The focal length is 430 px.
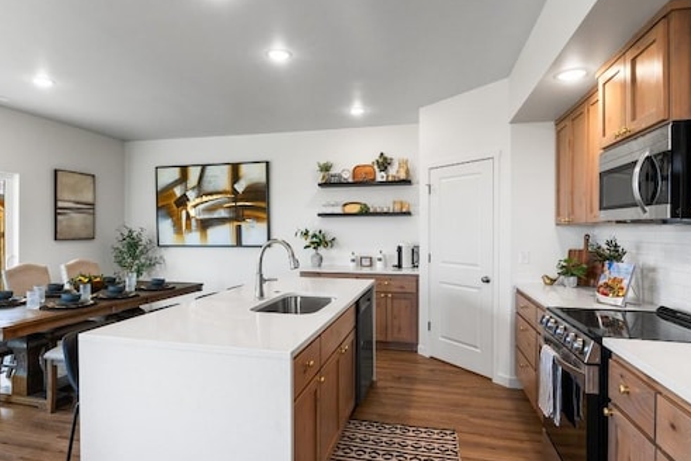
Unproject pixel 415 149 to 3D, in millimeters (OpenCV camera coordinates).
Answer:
(852, -984, 5388)

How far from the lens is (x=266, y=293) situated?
297cm

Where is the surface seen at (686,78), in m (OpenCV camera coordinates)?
(1.33, -0.59, 1.78)

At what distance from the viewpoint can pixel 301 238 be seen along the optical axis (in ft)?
18.6

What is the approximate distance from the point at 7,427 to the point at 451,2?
3.92 m

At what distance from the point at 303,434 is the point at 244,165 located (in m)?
4.54

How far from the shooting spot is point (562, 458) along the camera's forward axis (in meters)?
2.10

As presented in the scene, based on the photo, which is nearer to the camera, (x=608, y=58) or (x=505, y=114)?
(x=608, y=58)

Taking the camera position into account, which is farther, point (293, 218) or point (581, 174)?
point (293, 218)

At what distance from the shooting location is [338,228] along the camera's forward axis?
5.59m

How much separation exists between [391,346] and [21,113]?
483 cm

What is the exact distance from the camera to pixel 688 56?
179cm

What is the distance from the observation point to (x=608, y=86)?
2450 mm

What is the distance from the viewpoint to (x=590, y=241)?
355 centimetres

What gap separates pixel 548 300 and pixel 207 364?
2.19 meters

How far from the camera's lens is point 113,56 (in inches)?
126

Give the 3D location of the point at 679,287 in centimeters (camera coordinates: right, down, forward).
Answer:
(180, 31, 241)

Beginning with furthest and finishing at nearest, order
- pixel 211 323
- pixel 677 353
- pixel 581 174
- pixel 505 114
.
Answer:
pixel 505 114 > pixel 581 174 > pixel 211 323 > pixel 677 353

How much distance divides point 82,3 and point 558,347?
316cm

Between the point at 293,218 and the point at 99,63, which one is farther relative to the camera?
the point at 293,218

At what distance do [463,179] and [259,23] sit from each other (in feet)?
7.72

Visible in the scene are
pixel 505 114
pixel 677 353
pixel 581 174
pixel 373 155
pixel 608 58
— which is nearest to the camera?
pixel 677 353

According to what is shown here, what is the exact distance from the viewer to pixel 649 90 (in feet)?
6.47
